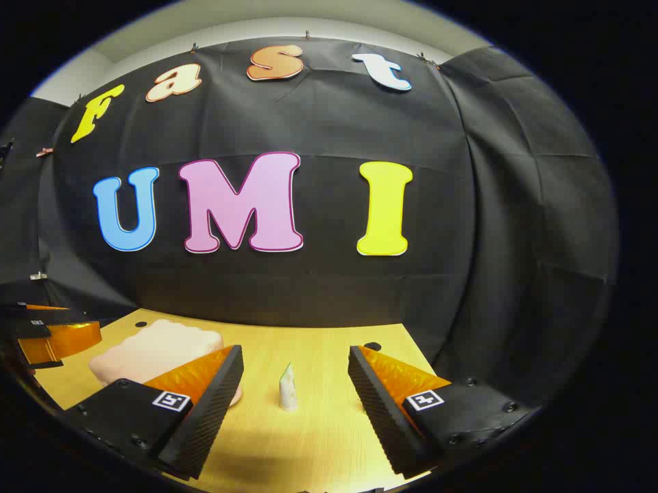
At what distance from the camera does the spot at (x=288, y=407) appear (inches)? 12.6
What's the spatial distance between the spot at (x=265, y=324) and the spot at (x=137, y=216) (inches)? 23.9
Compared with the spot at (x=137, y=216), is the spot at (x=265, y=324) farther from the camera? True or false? true
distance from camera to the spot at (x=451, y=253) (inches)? 27.3
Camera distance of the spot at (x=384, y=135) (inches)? 23.1
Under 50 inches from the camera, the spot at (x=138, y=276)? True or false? true
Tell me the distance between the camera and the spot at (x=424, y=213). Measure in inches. 25.6
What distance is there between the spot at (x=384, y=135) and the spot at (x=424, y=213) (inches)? 11.9
